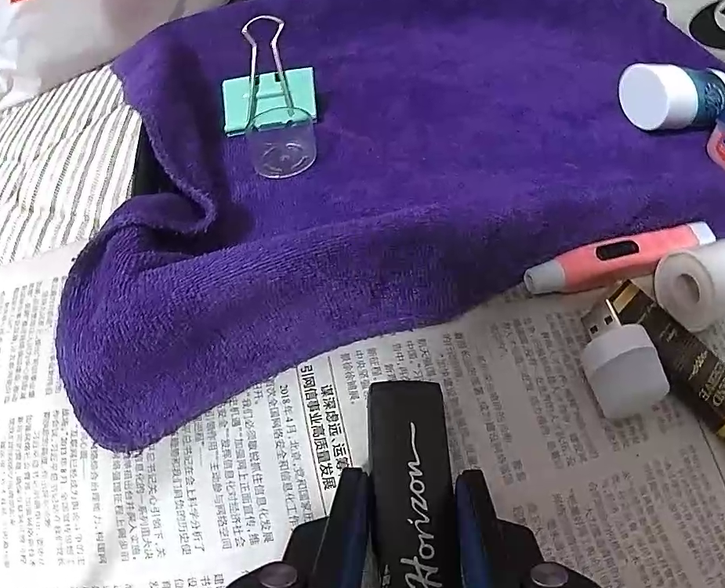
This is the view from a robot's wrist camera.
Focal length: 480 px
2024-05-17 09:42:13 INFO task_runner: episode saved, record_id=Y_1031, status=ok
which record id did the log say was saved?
Y_1031
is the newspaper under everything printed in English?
No, the newspaper text is in Chinese.
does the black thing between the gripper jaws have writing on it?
Yes, it does.
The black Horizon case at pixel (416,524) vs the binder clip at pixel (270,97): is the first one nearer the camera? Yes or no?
yes
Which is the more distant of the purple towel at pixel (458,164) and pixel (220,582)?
purple towel at pixel (458,164)
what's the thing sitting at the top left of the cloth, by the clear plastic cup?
It's a mint green binder clip with metal wire handles.
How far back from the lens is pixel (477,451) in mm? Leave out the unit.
127
